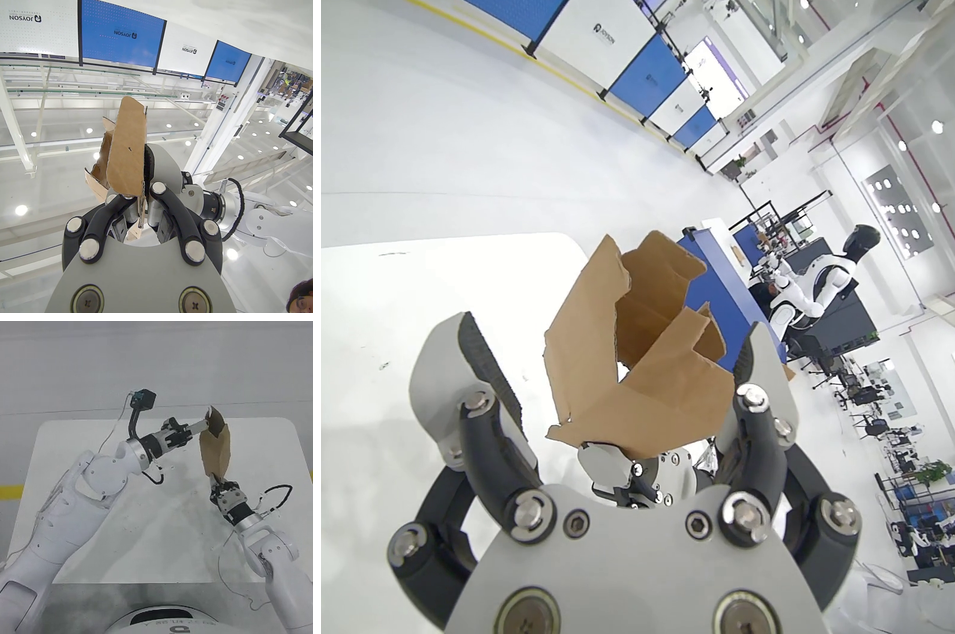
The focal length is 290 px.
**Relative to the camera, is the spot at pixel (535, 58) farther off than the spot at pixel (603, 91)?**
No

**please estimate depth for the spot at pixel (561, 153)
Answer in metres. Answer in a sentence.**
The spot at pixel (561, 153) has a depth from the camera of 2.36 meters.

**The spot at pixel (726, 154) is how far from the camera? Answer in metres. Answer in a sentence.**
The distance between the lens and the spot at pixel (726, 154) is 6.13 meters.

**When you look at this photo, can you tell me which of the two, the spot at pixel (552, 92) or the spot at pixel (855, 167), is positioned farther away from the camera that took it? Answer in a sentence.**
Of the spot at pixel (552, 92) and the spot at pixel (855, 167), the camera is farther from the spot at pixel (855, 167).

**Estimate depth: the spot at pixel (343, 302). Answer in metres. Answer in a sentence.**
From the look of it, the spot at pixel (343, 302) is 0.28 meters from the camera.

